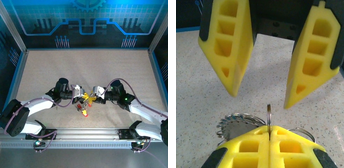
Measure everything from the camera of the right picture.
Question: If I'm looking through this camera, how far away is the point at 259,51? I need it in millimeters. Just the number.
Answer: 429

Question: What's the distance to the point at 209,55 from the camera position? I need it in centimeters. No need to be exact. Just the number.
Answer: 8

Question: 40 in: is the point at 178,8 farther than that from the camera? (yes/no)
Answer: No.

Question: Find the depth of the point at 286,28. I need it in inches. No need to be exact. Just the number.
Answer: 5

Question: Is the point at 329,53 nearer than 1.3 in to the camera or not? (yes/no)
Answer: No.

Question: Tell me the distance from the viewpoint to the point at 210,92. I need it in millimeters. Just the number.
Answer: 328

